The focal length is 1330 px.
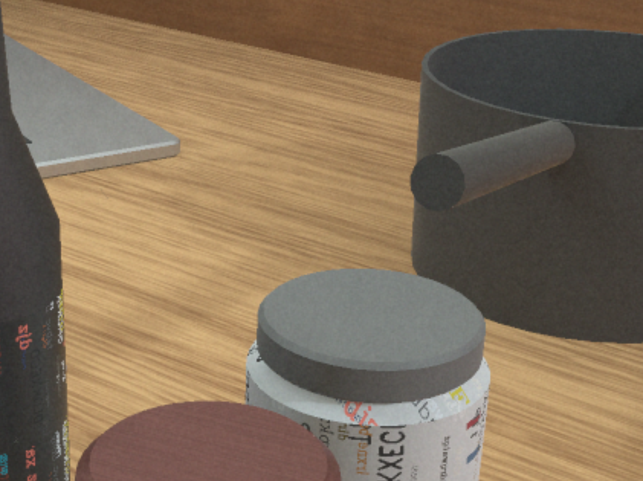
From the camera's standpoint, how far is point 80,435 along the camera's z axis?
58.1 cm

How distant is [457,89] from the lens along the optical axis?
2.648ft

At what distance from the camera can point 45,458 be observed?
456mm

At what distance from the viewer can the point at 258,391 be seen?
17.31 inches

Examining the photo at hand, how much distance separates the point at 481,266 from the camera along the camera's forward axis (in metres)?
0.70

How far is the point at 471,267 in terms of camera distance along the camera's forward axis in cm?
71.0

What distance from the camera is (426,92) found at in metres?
0.72
